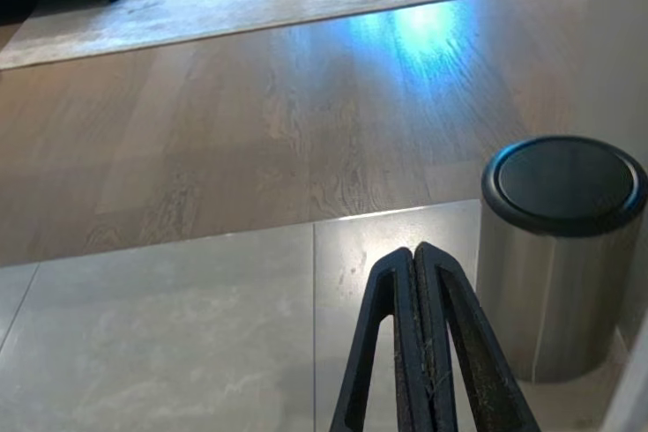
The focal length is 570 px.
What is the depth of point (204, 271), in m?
1.13
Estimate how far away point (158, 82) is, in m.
1.67
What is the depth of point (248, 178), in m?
1.32
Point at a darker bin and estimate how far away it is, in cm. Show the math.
Position in the image: (556, 250)
Edges: (480, 240), (628, 277)
Size in pixels = √((628 − 480)² + (277 − 240)²) = 153 px
True size ≈ 20.2 cm
Depth = focal length × true size / size in pixels = 570 × 20.2 / 153 = 75.3 cm
